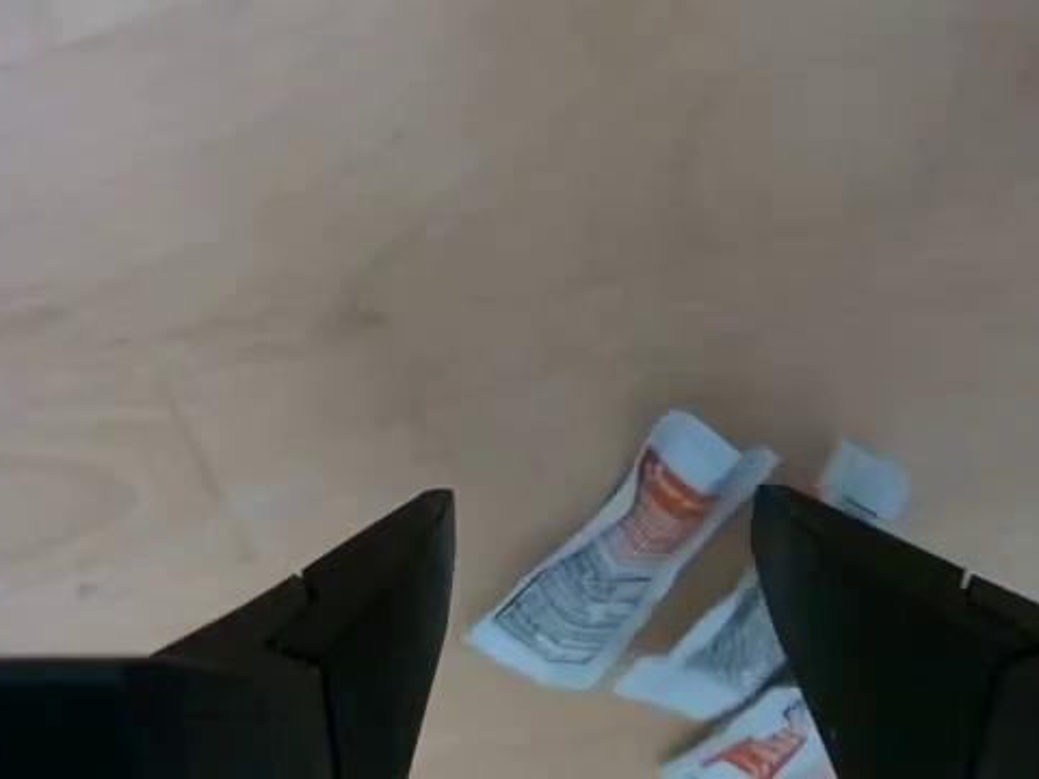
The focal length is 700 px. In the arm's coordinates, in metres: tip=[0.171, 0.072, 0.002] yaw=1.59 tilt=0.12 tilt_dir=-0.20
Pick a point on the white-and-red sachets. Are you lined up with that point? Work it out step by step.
White-and-red sachets: at (600, 574)
Going straight down, the gripper lands at: (597, 476)
Error right in the picture: about 0.001 m
Error up in the picture: about -0.021 m
Picture right, in the arm's axes = (cos(yaw), sin(yaw)) = (cos(1.59), sin(1.59)) = (-0.019, 1.000)
Picture up, in the arm's axes = (-sin(yaw), cos(yaw)) = (-1.000, -0.019)
Move = error right * picture right + error up * picture up = 0.001 * (-0.019, 1.000) + (-0.021) * (-1.000, -0.019) = (0.021, 0.001) m
New position = tip + move = (0.171, 0.072) + (0.021, 0.001) = (0.192, 0.073) m
Length of the move = sqrt(0.021^2 + 0.001^2) = 0.021 m
Lined up (within 0.02 m)? 0.021 >= 0.02, so no
